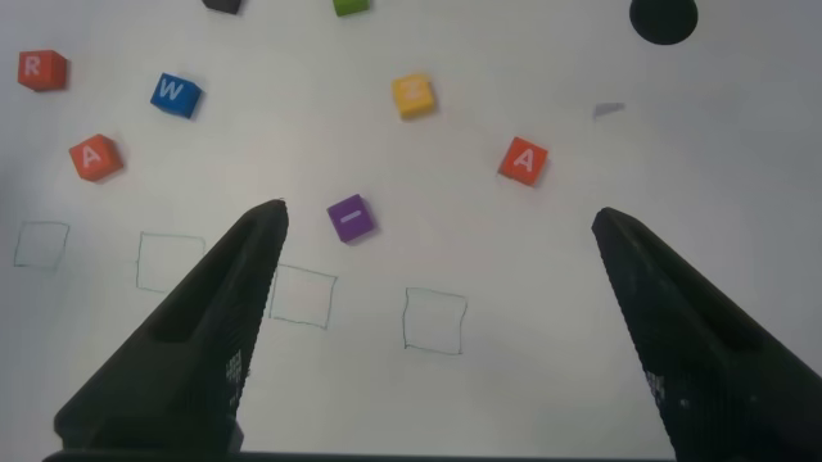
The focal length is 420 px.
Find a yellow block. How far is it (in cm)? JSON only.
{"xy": [415, 102], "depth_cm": 34.8}
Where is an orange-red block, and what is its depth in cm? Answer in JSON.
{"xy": [95, 155], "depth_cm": 35.2}
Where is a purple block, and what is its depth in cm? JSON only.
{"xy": [349, 216], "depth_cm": 33.8}
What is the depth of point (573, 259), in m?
0.345
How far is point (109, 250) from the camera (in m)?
0.359
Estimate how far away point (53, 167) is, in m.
0.371
